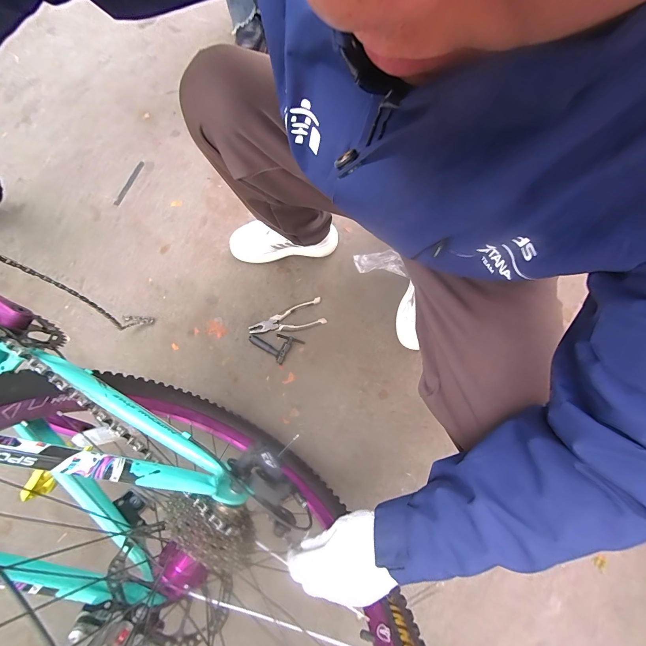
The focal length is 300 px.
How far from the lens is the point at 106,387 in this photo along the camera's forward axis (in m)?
0.426

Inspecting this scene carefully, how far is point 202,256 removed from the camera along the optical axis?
0.826m

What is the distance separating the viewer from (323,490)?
0.623 m

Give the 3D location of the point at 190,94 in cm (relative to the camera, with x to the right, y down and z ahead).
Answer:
(-15.4, -26.5, 35.2)

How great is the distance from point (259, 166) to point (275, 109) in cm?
6.7

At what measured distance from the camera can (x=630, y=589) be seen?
0.678 meters

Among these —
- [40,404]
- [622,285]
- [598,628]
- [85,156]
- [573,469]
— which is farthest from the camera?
[85,156]

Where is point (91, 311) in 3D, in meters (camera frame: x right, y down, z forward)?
(-0.591, -0.029, 0.772)

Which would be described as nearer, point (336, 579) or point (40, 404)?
point (336, 579)

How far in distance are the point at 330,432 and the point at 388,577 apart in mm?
396

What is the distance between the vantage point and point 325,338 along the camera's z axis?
782 mm

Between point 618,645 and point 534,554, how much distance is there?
0.733m

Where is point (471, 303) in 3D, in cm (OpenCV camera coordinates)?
(20.6, -2.7, 42.1)

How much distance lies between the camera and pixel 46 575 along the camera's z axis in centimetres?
30.3

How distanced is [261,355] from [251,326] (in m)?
0.078

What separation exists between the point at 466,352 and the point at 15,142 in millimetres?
1297

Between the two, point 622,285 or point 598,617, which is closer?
point 622,285

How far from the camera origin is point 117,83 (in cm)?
92.1

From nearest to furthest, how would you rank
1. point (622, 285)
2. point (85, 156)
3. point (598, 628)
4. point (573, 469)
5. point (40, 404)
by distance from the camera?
point (622, 285)
point (573, 469)
point (40, 404)
point (598, 628)
point (85, 156)

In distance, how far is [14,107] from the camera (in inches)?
33.83

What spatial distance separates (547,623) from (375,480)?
455mm

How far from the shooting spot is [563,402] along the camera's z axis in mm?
254

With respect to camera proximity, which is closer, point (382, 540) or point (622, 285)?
point (622, 285)
